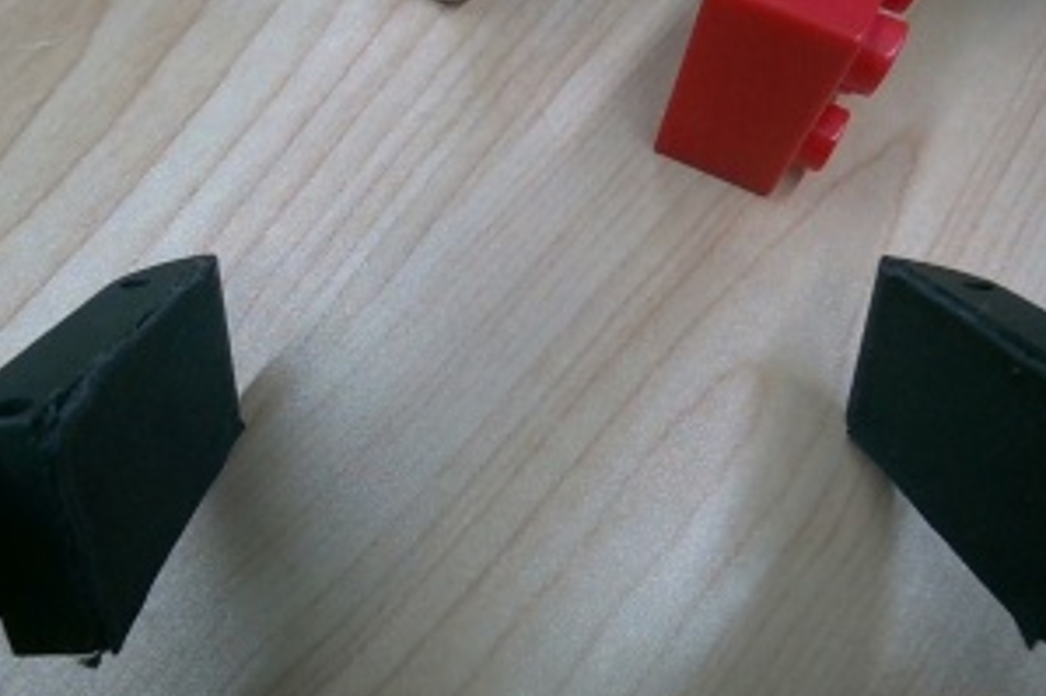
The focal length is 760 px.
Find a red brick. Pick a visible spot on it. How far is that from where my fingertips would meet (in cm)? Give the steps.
Where the fingertips would meet: pixel (530, 296), depth ≈ 10.8 cm
Red brick: pixel (785, 54), depth ≈ 9.1 cm
Ahead = object depth - fingertip depth = 9.1 - 10.8 = -1.7 cm
Right of the fingertips ≈ 3.0 cm
Down from the fingertips ≈ -2.9 cm
Straight-line distance = sqrt(ahead^2 + right^2 + down^2) = sqrt((-1.7)^2 + 3.0^2 + (-2.9)^2) = 4.5 cm
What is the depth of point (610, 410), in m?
0.10
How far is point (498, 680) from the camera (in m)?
0.09
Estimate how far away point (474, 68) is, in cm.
12.3
